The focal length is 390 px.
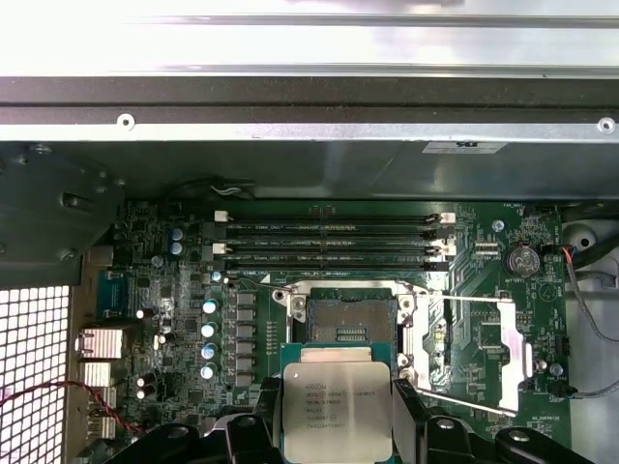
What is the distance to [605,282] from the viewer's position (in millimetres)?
268

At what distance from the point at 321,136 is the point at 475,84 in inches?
1.81

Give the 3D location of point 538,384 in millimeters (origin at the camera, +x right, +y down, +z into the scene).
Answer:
(151, 96, 249)

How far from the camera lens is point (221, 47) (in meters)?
0.29

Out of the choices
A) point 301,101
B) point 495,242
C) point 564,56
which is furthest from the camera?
point 564,56

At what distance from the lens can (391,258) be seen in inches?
9.94

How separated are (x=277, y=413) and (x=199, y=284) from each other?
5.47 inches

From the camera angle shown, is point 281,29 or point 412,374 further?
point 281,29

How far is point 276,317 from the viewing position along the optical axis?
251mm

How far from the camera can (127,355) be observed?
9.14 inches

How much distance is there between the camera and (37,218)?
0.510 ft

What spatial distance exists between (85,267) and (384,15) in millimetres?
273

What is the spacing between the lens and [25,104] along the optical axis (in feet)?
0.36

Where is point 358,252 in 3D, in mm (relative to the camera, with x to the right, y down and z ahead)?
(33, 10, 253)

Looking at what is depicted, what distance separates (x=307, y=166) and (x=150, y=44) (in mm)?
193

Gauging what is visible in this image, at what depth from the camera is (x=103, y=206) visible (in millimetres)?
200

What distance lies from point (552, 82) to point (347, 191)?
13.9 centimetres

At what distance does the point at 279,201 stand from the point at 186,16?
164 millimetres

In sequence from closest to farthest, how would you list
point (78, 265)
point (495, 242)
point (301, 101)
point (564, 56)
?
point (301, 101), point (78, 265), point (495, 242), point (564, 56)

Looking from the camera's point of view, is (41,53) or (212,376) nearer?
(212,376)

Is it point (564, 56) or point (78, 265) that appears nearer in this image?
point (78, 265)

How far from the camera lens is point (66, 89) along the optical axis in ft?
0.36

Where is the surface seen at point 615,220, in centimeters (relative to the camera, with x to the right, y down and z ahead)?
(22.3, -1.2, 27.5)
